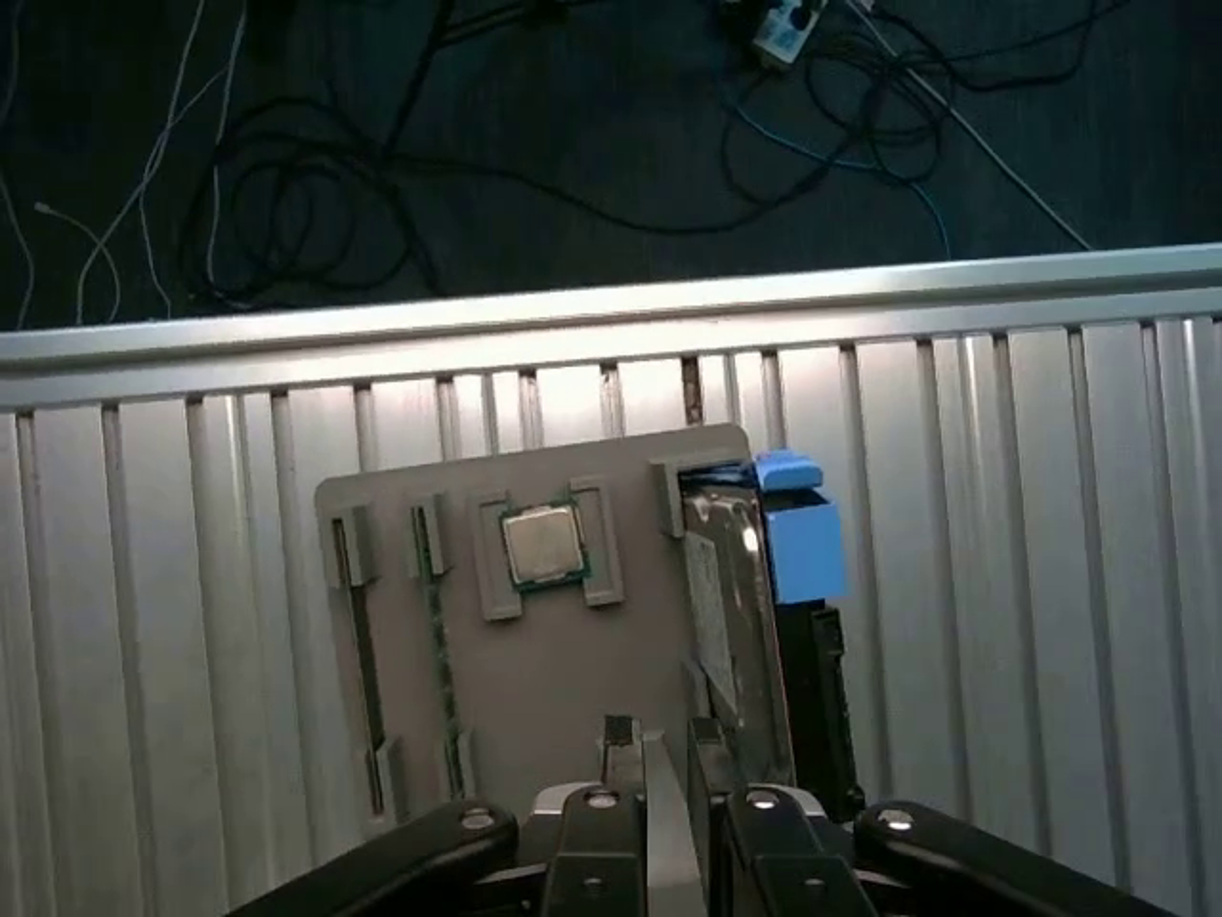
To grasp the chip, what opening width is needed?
3.4 centimetres
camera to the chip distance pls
34.9 centimetres
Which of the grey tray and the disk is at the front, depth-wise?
the disk
